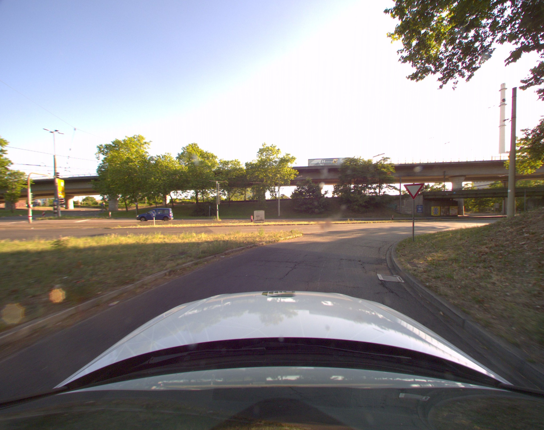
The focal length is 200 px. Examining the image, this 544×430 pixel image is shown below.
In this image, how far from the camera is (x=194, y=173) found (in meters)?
45.6

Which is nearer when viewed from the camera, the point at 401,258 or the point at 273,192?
the point at 401,258

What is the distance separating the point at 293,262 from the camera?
21.8 ft

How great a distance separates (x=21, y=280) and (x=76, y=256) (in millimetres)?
2035

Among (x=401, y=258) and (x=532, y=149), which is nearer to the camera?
(x=401, y=258)

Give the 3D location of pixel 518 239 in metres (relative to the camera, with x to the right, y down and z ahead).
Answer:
(6.79, 0.71, 5.69)

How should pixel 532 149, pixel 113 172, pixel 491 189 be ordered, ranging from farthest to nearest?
pixel 491 189, pixel 113 172, pixel 532 149

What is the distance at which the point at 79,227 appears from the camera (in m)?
18.1

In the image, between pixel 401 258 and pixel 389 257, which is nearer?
pixel 401 258

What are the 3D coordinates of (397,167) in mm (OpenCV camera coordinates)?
(36603, -13939, 61425)

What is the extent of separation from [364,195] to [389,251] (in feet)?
156

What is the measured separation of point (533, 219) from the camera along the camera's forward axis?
21.7 ft

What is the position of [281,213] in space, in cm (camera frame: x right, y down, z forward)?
(154, -8, 5234)

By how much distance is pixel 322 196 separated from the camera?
52622mm

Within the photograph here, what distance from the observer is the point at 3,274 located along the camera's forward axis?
434 cm

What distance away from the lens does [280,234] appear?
13170 mm

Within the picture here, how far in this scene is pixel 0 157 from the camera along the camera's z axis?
144ft

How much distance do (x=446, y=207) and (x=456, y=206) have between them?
4.75m

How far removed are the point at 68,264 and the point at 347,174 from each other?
5450cm

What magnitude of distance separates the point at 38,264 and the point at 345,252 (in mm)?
9355

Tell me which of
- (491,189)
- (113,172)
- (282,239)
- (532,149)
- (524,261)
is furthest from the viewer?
(491,189)

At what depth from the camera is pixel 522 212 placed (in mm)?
8443

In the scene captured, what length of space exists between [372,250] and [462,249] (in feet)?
9.63
